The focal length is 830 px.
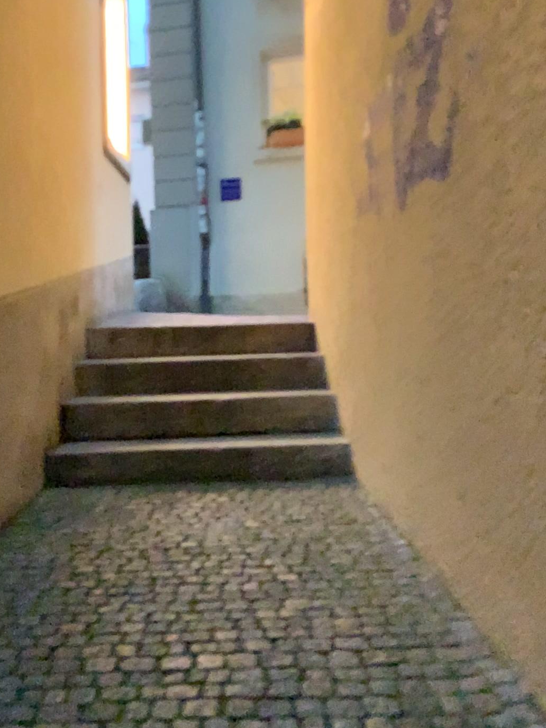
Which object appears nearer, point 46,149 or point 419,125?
point 419,125

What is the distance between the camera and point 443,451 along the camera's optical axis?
207 centimetres

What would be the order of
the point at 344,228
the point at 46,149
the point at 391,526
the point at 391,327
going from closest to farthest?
the point at 391,327 → the point at 391,526 → the point at 344,228 → the point at 46,149

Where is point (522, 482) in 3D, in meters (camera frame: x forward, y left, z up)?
(1.56, -0.46, -0.22)

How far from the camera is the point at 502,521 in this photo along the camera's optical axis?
5.45ft

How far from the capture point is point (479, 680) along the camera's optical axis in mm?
1772

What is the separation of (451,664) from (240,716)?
50 centimetres

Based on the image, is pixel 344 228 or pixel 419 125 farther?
pixel 344 228

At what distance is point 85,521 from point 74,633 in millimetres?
996

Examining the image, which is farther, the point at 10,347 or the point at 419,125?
the point at 10,347

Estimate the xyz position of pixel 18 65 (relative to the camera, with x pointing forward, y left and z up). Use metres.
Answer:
(3.32, 1.03, 1.21)

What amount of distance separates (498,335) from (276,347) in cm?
278

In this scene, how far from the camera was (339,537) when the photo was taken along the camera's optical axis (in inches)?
110

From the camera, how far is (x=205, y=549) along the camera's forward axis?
2.66m

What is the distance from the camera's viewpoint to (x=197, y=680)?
5.83 feet

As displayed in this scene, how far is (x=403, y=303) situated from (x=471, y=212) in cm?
62

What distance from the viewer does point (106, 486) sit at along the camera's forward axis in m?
3.46

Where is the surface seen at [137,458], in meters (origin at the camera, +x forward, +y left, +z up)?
(3.56, 0.58, -0.41)

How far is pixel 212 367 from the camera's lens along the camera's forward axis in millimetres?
4330

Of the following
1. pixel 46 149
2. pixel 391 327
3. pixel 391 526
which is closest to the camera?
pixel 391 327

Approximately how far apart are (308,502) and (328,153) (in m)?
1.43

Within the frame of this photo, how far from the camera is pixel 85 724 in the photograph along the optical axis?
1594 mm

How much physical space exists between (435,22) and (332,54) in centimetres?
143
